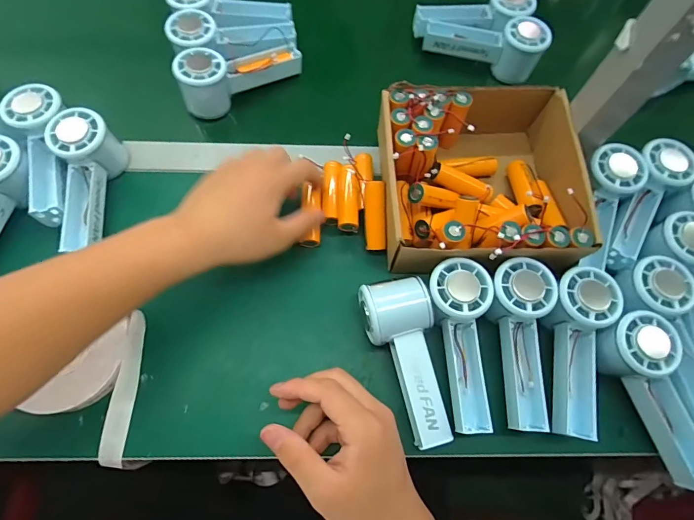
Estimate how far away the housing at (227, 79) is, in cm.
46.9
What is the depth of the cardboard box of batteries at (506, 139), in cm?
40.9
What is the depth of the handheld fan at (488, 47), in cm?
50.3
